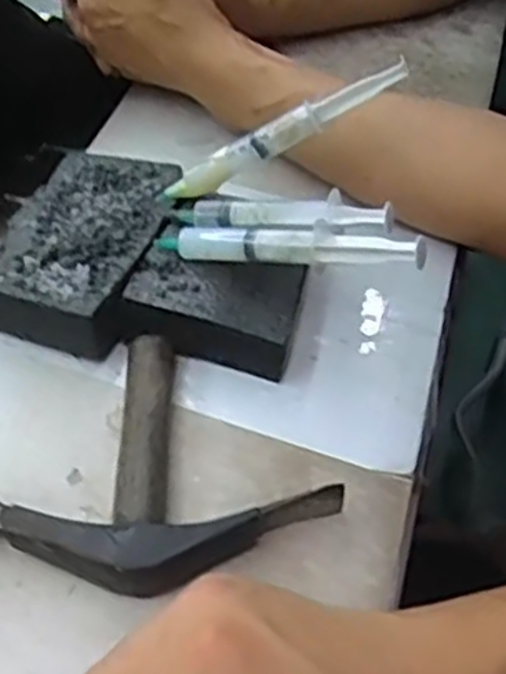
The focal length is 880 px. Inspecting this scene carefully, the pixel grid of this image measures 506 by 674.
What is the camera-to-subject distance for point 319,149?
1.714 feet

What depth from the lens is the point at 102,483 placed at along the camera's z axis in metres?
0.41

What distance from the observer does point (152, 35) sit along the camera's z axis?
54.6 centimetres

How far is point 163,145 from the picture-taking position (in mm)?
605

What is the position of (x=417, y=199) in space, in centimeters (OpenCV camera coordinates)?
(9.6, -8.0, 50.8)

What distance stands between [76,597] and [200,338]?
142 millimetres

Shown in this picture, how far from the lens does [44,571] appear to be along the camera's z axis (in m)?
0.39

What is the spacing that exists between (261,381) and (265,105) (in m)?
0.18

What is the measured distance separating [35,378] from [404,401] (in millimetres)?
191

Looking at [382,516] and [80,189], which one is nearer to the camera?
[382,516]

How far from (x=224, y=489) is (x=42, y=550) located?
0.288 ft

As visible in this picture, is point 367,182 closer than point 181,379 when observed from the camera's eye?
No

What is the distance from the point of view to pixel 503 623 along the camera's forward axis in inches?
12.65

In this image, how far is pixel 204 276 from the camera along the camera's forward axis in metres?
0.46

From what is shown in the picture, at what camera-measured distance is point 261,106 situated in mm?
539

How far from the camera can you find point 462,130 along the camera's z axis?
0.49 metres

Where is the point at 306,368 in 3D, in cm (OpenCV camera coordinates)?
(2.9, 1.7, 46.5)

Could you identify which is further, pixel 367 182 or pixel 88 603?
pixel 367 182

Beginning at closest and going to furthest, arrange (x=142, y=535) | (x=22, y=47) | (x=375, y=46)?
1. (x=142, y=535)
2. (x=22, y=47)
3. (x=375, y=46)

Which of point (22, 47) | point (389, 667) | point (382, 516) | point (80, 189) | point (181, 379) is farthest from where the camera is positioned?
point (22, 47)

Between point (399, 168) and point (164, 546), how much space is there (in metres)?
0.26

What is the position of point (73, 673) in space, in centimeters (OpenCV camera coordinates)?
(-7.3, 13.6, 35.6)

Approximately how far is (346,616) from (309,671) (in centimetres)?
3.8
